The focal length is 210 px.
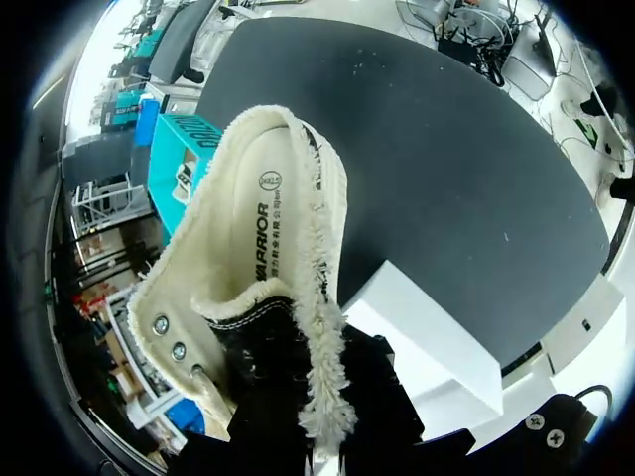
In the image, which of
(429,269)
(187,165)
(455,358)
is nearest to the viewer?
(455,358)

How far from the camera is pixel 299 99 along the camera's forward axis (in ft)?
1.173

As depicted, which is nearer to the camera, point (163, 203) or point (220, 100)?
point (220, 100)

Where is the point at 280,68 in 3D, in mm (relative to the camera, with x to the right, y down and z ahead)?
(-101, -405, 352)

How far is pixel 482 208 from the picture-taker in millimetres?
260

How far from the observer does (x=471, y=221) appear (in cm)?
27.5

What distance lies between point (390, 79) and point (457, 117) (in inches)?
5.15

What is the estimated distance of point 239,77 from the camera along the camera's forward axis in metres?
0.411

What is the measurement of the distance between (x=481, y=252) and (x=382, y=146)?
0.803 feet

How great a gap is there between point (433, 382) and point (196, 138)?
0.816 m

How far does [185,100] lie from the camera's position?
0.899 metres

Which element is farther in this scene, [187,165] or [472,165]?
[187,165]

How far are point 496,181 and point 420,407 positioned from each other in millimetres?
575

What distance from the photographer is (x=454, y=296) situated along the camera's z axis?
0.317 meters

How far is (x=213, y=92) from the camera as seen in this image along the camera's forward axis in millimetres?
474

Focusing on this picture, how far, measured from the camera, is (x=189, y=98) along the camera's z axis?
0.908m

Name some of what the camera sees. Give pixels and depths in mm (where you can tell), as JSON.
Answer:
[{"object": "shoe", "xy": [269, 228]}, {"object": "white box", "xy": [427, 338], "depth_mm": 251}]

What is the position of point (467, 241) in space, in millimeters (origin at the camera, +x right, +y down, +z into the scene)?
(236, -4, 286)
